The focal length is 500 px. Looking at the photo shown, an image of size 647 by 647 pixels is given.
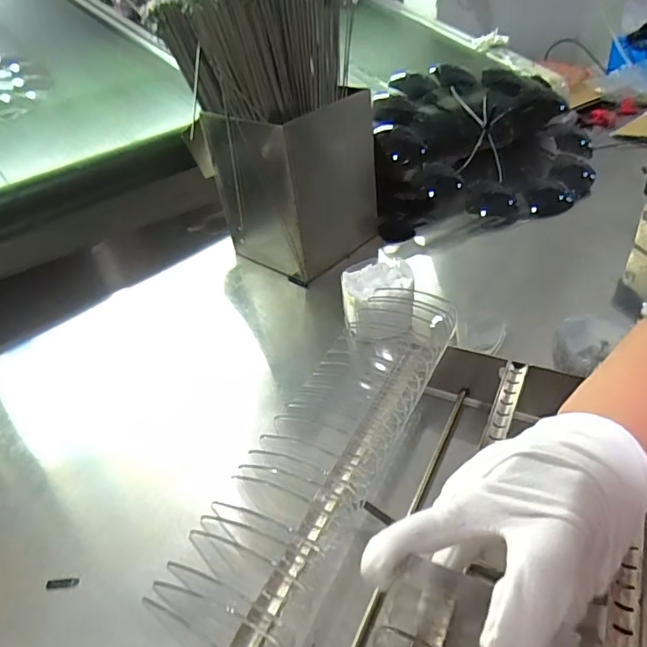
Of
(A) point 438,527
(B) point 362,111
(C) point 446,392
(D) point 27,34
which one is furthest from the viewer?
(D) point 27,34

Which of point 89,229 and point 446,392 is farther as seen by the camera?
point 89,229

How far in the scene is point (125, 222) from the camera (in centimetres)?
84.3

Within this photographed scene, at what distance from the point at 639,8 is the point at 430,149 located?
85.4 centimetres

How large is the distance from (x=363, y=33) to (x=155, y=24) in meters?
0.594

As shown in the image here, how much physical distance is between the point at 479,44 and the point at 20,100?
0.829 metres

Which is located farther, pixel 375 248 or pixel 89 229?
pixel 89 229

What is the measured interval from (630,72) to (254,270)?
0.992 metres

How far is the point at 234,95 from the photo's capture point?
1.818 feet

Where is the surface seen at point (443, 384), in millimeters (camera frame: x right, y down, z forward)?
(113, 58, 471)

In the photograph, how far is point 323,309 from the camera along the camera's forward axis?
63.2cm

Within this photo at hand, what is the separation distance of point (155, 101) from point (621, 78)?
98.5cm

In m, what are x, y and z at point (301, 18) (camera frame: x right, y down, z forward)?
(-0.026, -0.359, 0.591)

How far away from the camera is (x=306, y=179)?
1.907ft

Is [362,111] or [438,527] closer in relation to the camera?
[438,527]

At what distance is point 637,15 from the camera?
47.16 inches

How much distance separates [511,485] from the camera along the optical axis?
0.752ft

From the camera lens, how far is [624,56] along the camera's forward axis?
1178 millimetres

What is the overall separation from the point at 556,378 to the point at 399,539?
24.1 centimetres

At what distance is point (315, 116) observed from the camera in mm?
560

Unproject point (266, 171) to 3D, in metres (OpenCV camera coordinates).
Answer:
(-0.067, -0.181, 0.595)

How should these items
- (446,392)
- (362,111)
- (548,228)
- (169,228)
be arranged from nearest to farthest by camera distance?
(446,392)
(362,111)
(548,228)
(169,228)

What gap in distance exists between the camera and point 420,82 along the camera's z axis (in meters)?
0.864
